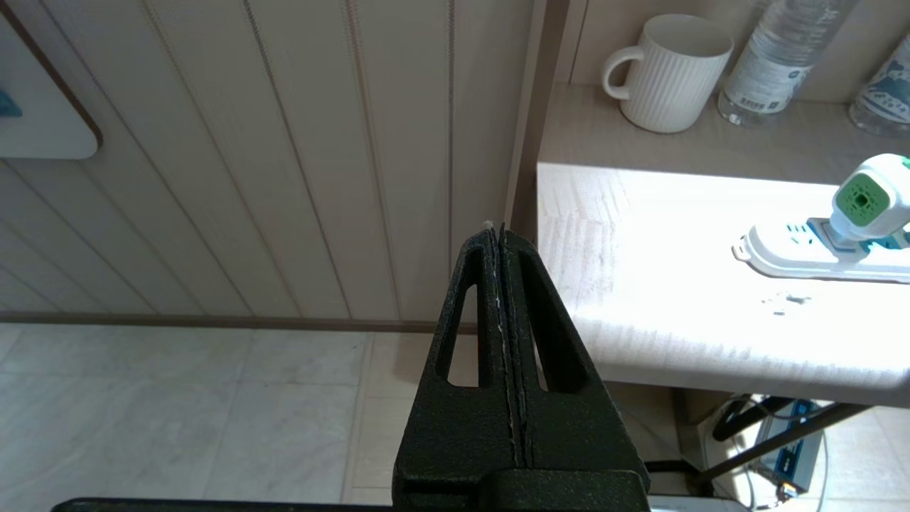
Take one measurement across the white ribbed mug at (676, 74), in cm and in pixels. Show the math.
Physical span ~ 10.8 cm
Edge pixels: (628, 47), (710, 94)
Apparent span = sqrt((710 - 628)**2 + (94 - 47)**2) = 95 px
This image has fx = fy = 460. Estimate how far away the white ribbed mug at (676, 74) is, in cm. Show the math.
Distance from the camera = focal length * physical span / apparent span = 460 * 10.8 / 95 = 52.3 cm
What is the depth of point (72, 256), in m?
1.06
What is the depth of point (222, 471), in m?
1.04
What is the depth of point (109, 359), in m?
1.21
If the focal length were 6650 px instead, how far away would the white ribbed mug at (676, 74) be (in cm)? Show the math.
Distance from the camera = focal length * physical span / apparent span = 6650 * 10.8 / 95 = 756.0 cm
